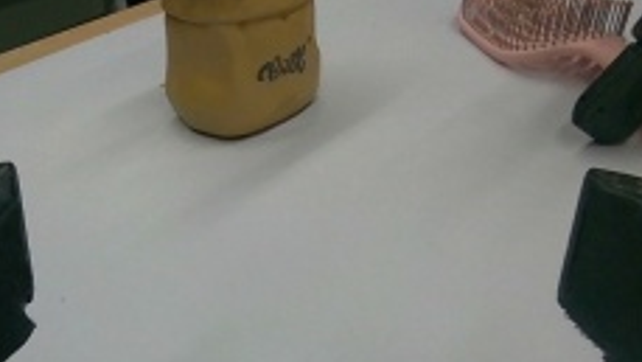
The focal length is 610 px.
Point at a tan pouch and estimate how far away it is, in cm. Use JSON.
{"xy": [242, 43], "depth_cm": 28.6}
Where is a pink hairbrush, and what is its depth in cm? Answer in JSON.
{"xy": [542, 23], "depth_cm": 35.1}
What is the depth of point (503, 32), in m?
0.364
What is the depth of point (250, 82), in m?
0.297
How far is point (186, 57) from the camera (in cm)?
29.9
